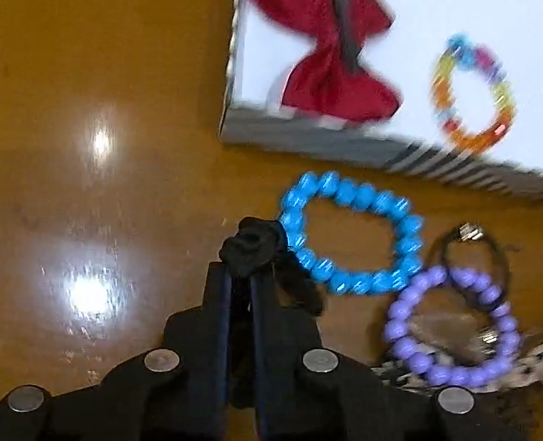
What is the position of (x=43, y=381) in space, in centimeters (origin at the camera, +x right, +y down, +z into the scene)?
(-9.0, 6.9, 15.2)

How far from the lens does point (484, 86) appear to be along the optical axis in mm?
236

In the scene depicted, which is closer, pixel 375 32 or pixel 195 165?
pixel 195 165

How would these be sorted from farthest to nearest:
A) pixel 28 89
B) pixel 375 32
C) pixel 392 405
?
1. pixel 375 32
2. pixel 28 89
3. pixel 392 405

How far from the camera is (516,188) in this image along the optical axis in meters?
0.209

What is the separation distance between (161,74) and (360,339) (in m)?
0.154

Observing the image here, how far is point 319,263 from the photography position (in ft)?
0.595

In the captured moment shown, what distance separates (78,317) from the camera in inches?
6.37

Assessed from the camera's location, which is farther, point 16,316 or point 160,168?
point 160,168

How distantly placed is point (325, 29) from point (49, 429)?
20.3 centimetres

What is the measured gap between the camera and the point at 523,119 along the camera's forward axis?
23.8cm

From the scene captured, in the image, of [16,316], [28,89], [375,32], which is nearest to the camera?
[16,316]

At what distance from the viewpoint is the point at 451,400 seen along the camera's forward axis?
71 millimetres

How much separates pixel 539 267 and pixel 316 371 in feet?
0.648

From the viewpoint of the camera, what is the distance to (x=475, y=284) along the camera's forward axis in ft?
0.641

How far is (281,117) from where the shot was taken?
0.163 m

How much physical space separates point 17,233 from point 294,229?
119mm

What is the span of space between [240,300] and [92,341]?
81mm

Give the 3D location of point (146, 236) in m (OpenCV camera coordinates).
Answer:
(-0.052, 0.007, 0.176)

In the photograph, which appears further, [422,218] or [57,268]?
[422,218]

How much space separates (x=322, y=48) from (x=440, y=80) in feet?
0.256

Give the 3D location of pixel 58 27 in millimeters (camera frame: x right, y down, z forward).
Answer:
(-111, -99, 192)

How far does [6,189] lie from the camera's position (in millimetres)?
167
